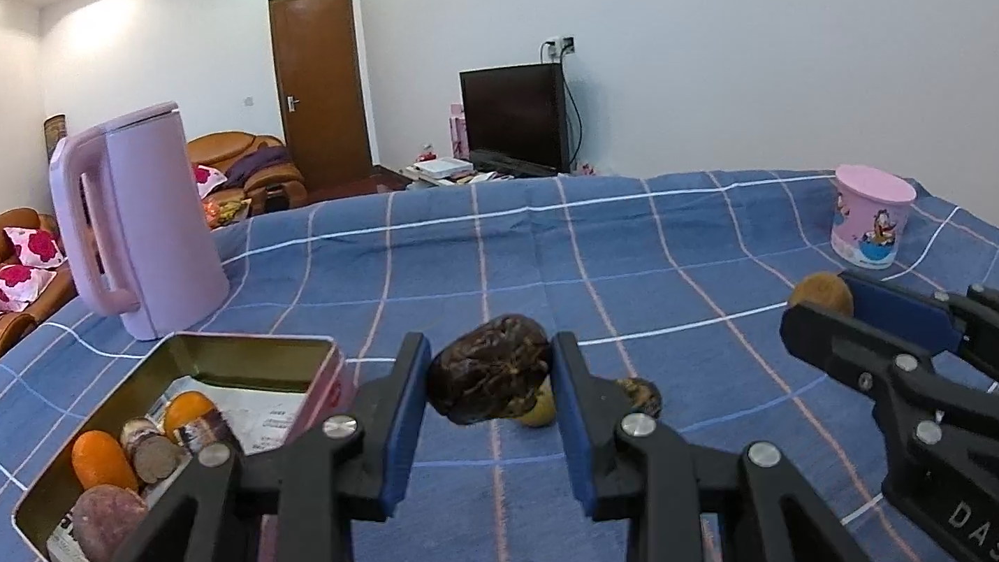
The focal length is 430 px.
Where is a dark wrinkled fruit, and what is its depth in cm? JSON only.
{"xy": [491, 372], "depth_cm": 10.2}
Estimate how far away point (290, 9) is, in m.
3.506
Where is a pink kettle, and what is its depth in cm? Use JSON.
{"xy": [165, 277], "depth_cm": 31.9}
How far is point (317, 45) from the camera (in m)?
3.777
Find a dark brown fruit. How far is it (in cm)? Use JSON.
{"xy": [824, 290], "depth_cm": 10.9}
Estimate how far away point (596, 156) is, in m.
1.682
